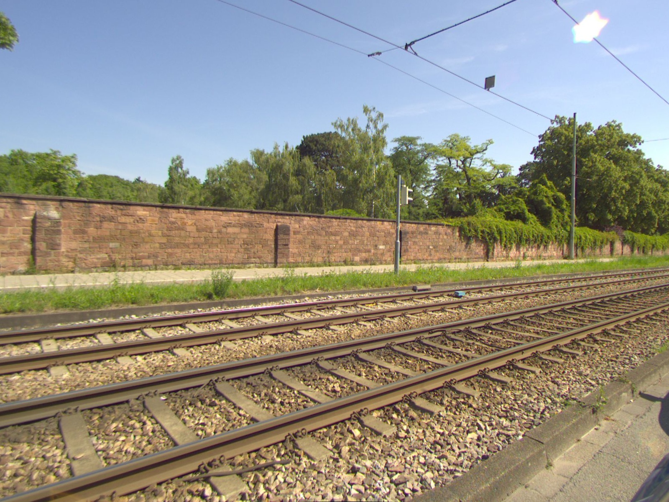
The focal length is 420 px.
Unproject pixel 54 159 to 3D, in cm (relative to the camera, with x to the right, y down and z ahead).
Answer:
(-4118, -1299, 6248)

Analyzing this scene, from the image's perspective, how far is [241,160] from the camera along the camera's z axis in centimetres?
6792

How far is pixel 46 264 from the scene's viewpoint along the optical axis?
11492 millimetres

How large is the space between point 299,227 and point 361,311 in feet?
27.5

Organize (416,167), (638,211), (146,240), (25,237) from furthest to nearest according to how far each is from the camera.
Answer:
(416,167), (638,211), (146,240), (25,237)

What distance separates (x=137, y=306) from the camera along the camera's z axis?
7.49 metres

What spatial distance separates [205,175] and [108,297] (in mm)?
64274

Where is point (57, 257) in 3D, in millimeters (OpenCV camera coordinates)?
(-7584, 181, 11672)

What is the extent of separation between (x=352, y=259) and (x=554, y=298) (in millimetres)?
8873

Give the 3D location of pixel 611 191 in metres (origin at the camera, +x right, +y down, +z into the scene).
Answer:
(29.83, -6.12, 43.57)

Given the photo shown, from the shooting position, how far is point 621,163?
5216 centimetres

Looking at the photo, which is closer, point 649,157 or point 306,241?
point 306,241

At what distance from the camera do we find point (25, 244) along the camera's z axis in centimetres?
1132

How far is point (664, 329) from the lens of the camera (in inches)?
285

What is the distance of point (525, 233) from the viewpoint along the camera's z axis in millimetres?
27511

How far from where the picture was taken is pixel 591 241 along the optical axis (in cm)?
3680

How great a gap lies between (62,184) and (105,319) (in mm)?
62350

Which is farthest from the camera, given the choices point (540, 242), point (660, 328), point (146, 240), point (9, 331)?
point (540, 242)

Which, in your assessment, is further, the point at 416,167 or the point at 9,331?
the point at 416,167

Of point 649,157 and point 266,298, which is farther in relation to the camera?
point 649,157

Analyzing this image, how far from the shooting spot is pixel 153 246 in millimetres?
13263

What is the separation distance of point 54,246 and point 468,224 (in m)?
19.4

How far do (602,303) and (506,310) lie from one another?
3418 mm
